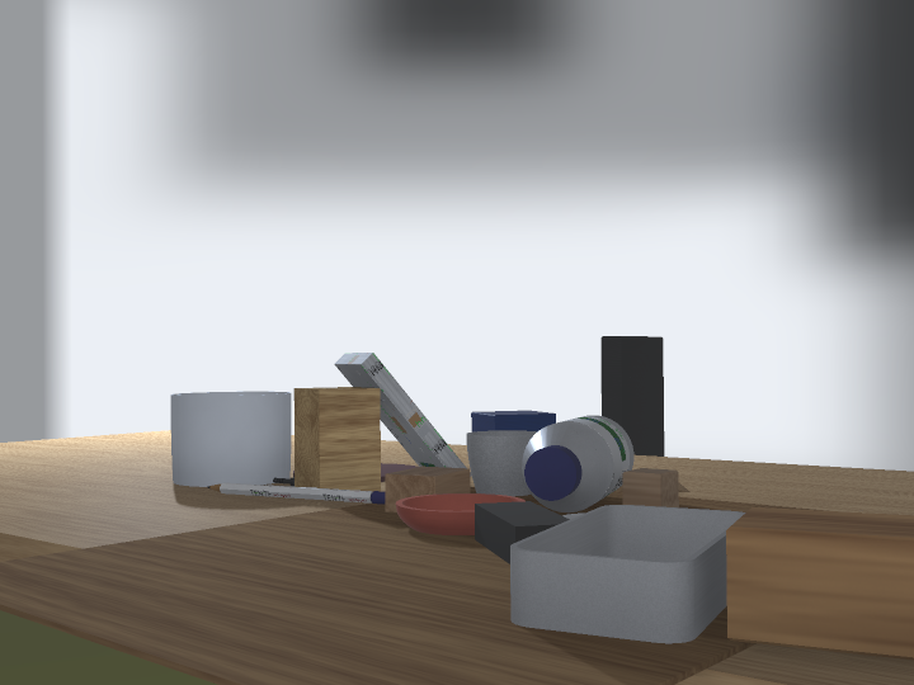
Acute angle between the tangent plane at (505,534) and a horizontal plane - 90 degrees
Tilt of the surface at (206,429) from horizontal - 89 degrees
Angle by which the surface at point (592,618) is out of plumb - 0 degrees
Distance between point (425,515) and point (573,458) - 9.5 cm
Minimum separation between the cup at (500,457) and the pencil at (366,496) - 6.4 cm
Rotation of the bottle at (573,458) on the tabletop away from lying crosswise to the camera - 70 degrees
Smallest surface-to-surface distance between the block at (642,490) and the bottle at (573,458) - 0.6 cm
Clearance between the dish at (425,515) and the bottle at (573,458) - 0.9 cm
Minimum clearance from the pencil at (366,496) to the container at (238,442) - 4.9 cm
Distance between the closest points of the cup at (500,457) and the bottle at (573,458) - 0.9 cm
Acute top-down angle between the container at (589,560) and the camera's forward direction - 27 degrees
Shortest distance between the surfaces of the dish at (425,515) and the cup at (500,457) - 8.1 cm
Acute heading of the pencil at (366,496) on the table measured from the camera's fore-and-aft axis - 64 degrees
